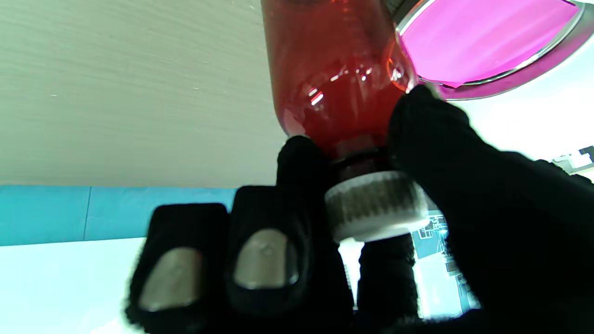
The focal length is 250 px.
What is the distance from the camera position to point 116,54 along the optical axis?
16.7 centimetres

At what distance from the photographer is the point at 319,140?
0.10 metres

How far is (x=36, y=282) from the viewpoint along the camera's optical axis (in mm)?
327

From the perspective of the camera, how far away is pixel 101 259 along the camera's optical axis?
1.219 feet

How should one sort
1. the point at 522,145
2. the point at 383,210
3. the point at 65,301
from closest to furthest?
1. the point at 383,210
2. the point at 65,301
3. the point at 522,145

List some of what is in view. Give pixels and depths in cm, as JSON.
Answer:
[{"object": "white ribbed cap", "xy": [373, 207], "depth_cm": 8.4}]

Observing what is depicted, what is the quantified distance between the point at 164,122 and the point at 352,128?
214 millimetres

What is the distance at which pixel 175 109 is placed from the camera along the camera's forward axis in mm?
230

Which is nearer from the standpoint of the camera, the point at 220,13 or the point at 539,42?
the point at 220,13

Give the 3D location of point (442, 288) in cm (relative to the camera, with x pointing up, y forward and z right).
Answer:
(-40.1, 81.7, 45.0)

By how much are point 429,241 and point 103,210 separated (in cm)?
89.1

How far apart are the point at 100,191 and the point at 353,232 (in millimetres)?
446

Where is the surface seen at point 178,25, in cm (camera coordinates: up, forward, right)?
(8.7, 15.7, -7.7)

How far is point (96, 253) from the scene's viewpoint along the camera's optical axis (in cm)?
37.0

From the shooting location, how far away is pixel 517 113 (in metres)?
0.39

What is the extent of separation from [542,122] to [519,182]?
0.55 metres

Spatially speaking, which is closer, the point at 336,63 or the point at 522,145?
the point at 336,63

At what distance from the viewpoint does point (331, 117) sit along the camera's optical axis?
0.326ft
